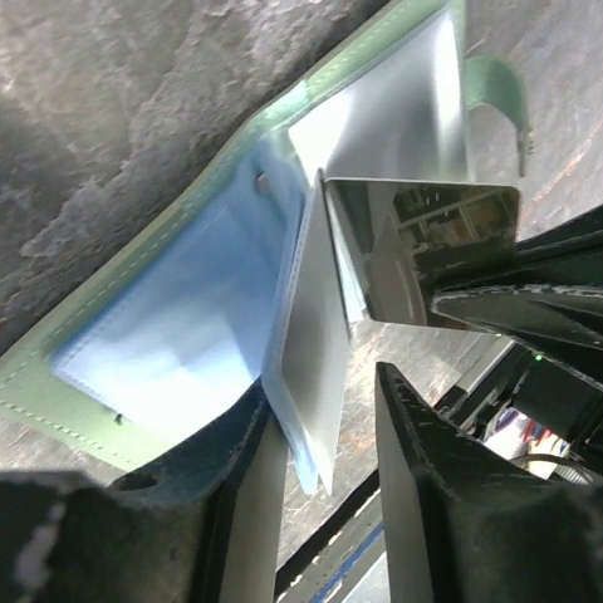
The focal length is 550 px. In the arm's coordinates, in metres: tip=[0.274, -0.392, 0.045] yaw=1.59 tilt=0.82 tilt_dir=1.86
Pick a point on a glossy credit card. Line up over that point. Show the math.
Glossy credit card: pixel (426, 239)
Where the gripper would land: (318, 361)
Offset right in the picture ≈ 0.049 m
Offset up in the picture ≈ 0.017 m
Picture right, in the arm's axes = (cos(yaw), sin(yaw)) = (cos(1.59), sin(1.59)) = (-0.019, 1.000)
Picture up, in the arm's axes = (-sin(yaw), cos(yaw)) = (-1.000, -0.019)
Move = offset right * picture right + offset up * picture up = 0.049 * (-0.019, 1.000) + 0.017 * (-1.000, -0.019) = (-0.018, 0.049) m
Target = tip + move = (0.274, -0.392) + (-0.018, 0.049) = (0.256, -0.343) m
Length of the move = sqrt((-0.018)^2 + 0.049^2) = 0.052 m
Lined up already (within 0.02 m)? 0.052 >= 0.02, so no
